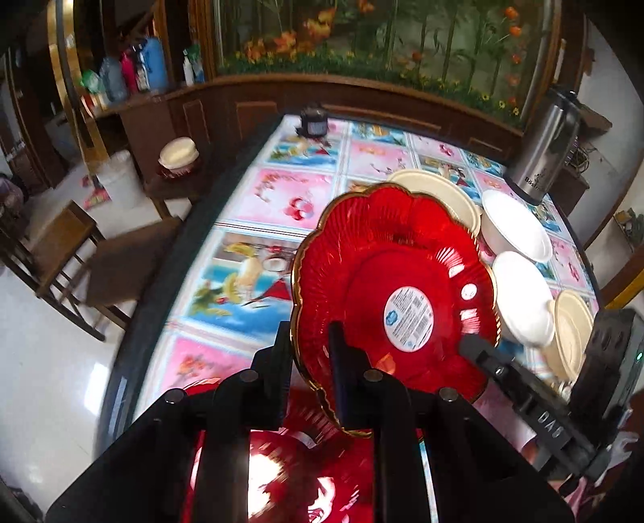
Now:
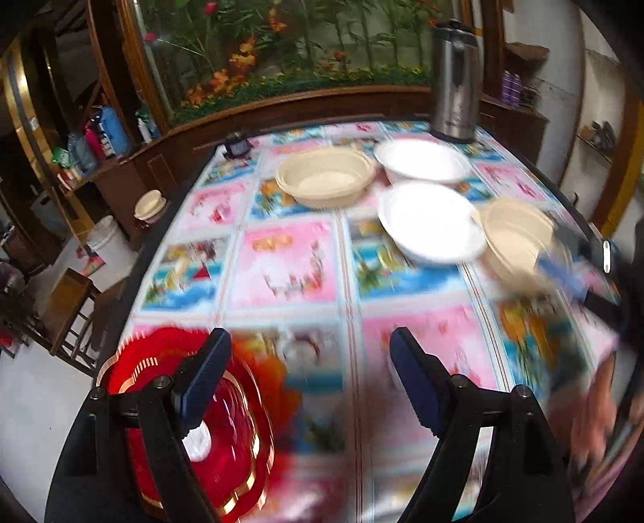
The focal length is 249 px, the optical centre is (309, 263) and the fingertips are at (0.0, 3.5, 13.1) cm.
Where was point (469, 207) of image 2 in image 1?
[548, 293]
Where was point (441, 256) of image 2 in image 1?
[525, 337]
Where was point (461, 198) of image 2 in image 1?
[545, 282]
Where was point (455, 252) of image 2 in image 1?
[535, 337]
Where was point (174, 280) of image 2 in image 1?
[238, 288]
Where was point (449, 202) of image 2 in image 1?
[536, 282]
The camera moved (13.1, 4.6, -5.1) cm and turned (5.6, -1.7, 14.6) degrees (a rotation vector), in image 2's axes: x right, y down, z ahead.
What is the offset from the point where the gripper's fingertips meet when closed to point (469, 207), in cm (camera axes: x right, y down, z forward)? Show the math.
Same point in image 1: (548, 293)
Lens distortion: too large to triangulate
Depth ≈ 25.0 cm
Right of the camera ≈ 19.3 cm
Down from the camera ≈ -6.8 cm
Offset = (right, down, depth) − fingertips = (19.3, -6.8, 25.0) − (0.0, 3.5, 13.1) = (19.3, -10.3, 11.9) cm
Between the fingers? no
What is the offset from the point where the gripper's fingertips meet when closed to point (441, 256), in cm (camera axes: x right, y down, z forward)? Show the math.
Same point in image 1: (525, 337)
Lens distortion: too large to triangulate
Depth ≈ 21.3 cm
Right of the camera ≈ 12.6 cm
Down from the camera ≈ -0.7 cm
Offset = (right, down, depth) − fingertips = (12.6, -0.7, 21.3) − (0.0, 3.5, 13.1) = (12.6, -4.2, 8.2) cm
Between the fingers? no
